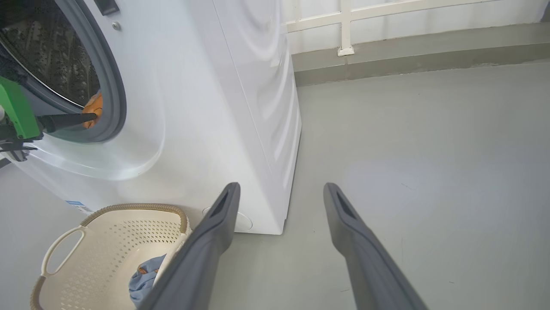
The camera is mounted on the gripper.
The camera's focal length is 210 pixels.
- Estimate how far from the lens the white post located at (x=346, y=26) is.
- 32.9 inches.
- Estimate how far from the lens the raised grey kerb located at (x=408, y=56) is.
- 31.4 inches.
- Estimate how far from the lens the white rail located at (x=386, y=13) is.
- 31.0 inches.
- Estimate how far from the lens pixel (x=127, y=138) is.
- 13.0 inches.
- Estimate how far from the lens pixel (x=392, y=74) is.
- 33.2 inches.
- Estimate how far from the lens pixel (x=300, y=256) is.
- 16.3 inches.
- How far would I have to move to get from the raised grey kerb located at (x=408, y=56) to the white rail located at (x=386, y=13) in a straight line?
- 7.1 inches.
